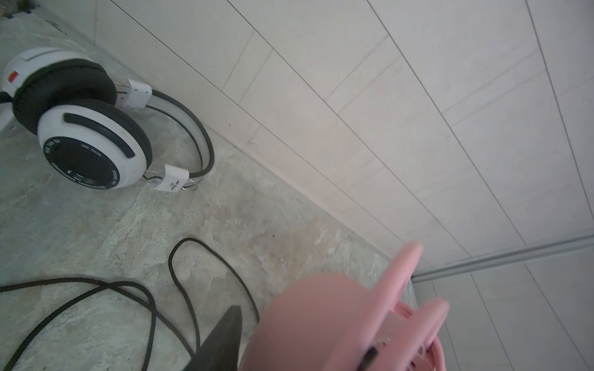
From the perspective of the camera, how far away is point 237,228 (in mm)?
381

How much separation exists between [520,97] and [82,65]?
0.626m

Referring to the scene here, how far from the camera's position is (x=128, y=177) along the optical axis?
0.246 meters

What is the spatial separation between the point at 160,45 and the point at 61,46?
134 mm

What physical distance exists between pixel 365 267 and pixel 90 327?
23.12 inches

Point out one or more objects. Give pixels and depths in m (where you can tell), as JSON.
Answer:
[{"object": "blurred pink ear cup", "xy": [314, 321]}, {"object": "white-and-black headphones", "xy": [90, 141], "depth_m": 0.209}]

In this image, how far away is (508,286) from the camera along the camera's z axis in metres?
0.622

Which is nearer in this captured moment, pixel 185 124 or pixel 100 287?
pixel 100 287

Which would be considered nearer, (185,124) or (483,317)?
(185,124)

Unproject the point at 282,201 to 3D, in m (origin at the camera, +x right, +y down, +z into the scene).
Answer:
(-0.011, 0.010, 0.490)

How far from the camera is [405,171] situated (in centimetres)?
49.0

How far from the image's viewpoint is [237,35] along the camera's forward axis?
33.9 cm

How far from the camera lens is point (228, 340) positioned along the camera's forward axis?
0.069 meters

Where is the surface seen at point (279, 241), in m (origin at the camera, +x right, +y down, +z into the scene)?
(-0.016, 0.086, 0.433)

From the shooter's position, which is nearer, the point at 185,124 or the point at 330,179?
the point at 185,124

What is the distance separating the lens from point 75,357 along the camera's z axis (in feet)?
0.654

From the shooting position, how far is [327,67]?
0.356 m

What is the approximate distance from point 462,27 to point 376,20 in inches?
4.83
